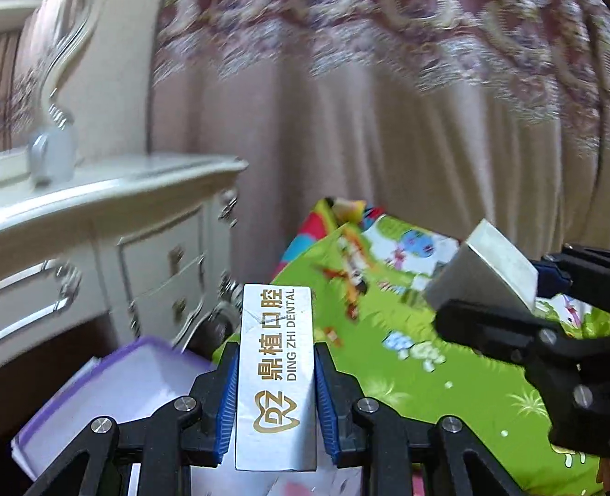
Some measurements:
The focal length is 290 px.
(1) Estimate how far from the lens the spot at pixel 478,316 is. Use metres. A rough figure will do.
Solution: 0.09
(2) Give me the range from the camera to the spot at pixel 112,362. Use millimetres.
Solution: 273
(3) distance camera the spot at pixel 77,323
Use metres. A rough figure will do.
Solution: 0.31
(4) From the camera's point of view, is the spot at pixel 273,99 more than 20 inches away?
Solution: Yes
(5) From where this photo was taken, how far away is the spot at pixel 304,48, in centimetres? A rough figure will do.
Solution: 60
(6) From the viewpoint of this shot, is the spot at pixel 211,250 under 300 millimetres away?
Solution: No
